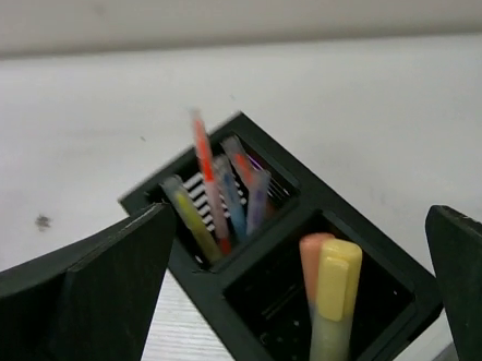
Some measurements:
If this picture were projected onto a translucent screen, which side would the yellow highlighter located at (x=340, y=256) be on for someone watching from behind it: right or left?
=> left
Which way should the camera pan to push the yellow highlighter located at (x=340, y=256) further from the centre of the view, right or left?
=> left
